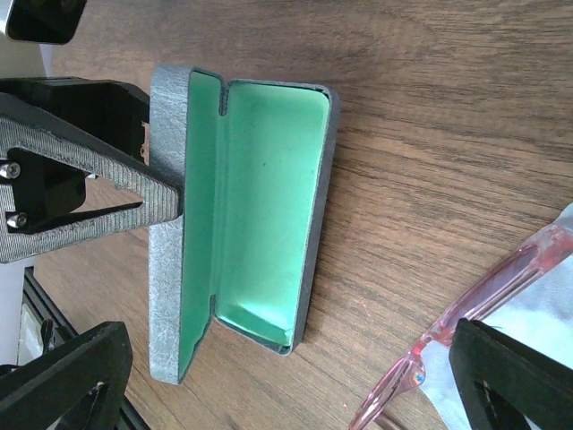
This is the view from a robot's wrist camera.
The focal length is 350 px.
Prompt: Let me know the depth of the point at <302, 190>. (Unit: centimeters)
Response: 20.3

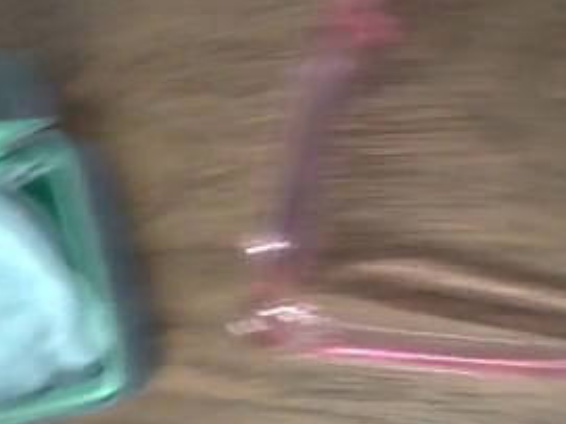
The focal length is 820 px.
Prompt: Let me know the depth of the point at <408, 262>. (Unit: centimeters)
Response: 17.8

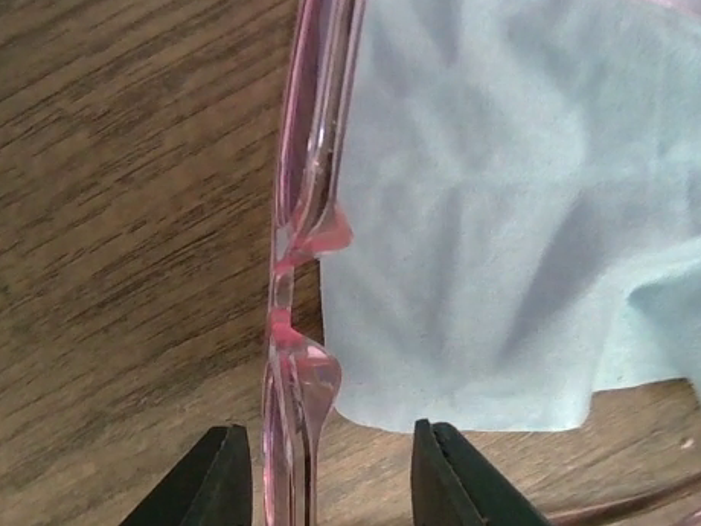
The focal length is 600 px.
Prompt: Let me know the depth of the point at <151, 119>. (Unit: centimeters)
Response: 12.0

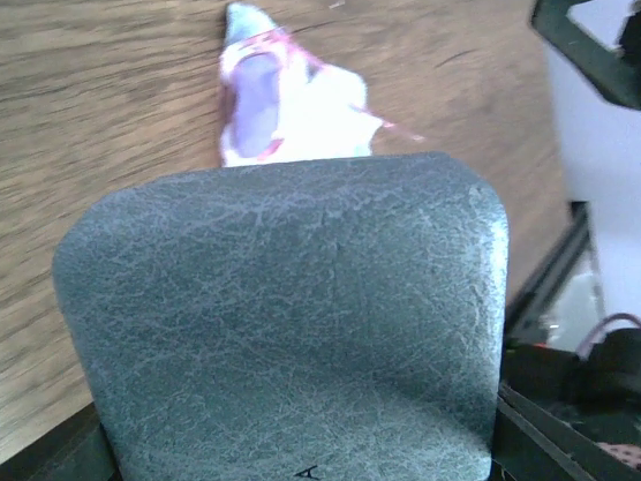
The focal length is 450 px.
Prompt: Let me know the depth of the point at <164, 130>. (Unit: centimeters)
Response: 21.2

